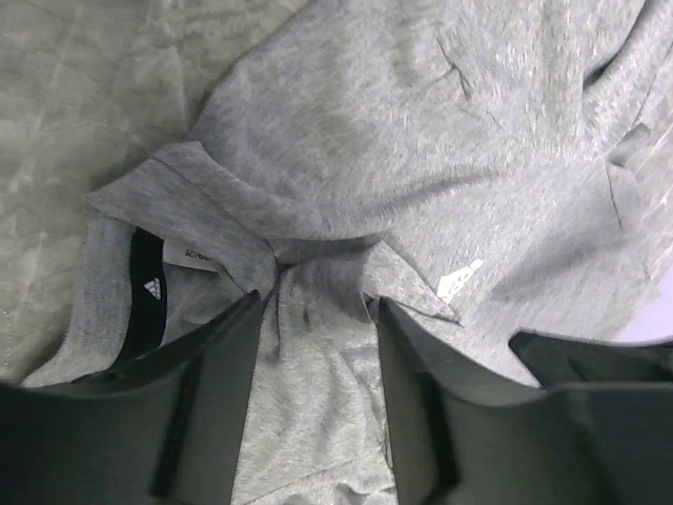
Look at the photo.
distance camera to the collar @ (x=145, y=300): 14 centimeters
camera depth of the spot at pixel (x=198, y=450): 8 centimeters
nearer item, the spot at pixel (x=269, y=385) vs the spot at pixel (x=134, y=155): The spot at pixel (x=134, y=155)
farther from viewpoint the spot at pixel (x=440, y=488) vs the spot at pixel (x=652, y=129): The spot at pixel (x=652, y=129)
3D distance between the spot at pixel (x=134, y=155) and the spot at pixel (x=440, y=488): 12 centimeters
sensor-to-spot at pixel (x=162, y=471) distance: 7 centimeters
camera range to the spot at pixel (x=184, y=406): 7 centimeters
